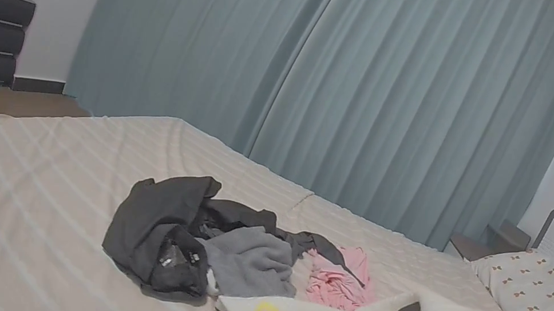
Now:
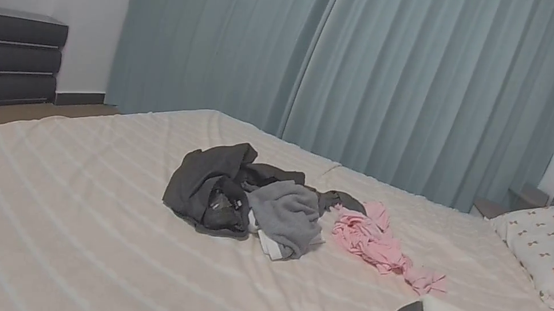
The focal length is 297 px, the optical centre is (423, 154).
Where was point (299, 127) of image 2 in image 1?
[269, 145]
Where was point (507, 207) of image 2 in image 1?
[485, 246]
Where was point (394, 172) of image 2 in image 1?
[370, 200]
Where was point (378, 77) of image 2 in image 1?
[361, 98]
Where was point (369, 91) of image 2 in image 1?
[350, 112]
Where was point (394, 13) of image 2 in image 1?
[385, 31]
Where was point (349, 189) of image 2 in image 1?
[324, 228]
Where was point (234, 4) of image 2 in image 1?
[214, 2]
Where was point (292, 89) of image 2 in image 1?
[266, 102]
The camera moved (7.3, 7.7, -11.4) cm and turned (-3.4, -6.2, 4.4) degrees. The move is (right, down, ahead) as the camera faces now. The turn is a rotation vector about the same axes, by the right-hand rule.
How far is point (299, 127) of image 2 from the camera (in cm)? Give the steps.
Same point in image 1: (269, 145)
Lens distortion: too large to triangulate
Depth by eye ≈ 175.9 cm
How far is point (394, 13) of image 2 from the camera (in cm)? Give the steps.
Same point in image 1: (385, 31)
Lens distortion: too large to triangulate
Depth by eye ≈ 169.3 cm
